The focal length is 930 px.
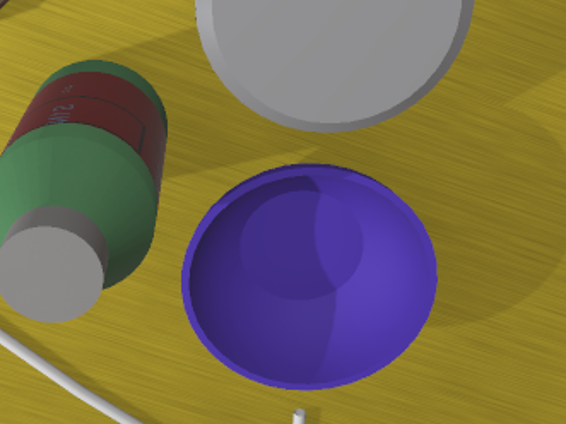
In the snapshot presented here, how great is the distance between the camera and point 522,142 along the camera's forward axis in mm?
368

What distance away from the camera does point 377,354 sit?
371 millimetres

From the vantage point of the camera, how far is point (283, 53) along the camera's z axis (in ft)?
0.724

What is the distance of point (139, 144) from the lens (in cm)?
29.3

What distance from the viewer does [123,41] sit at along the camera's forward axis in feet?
1.114

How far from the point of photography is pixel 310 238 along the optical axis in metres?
0.376

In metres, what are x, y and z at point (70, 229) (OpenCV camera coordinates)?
(-0.057, 0.005, 0.246)

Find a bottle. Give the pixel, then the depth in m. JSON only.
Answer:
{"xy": [76, 190], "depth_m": 0.261}

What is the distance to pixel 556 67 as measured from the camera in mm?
356

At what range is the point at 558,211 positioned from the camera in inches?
15.05

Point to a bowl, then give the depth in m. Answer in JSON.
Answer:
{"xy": [308, 277], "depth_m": 0.384}
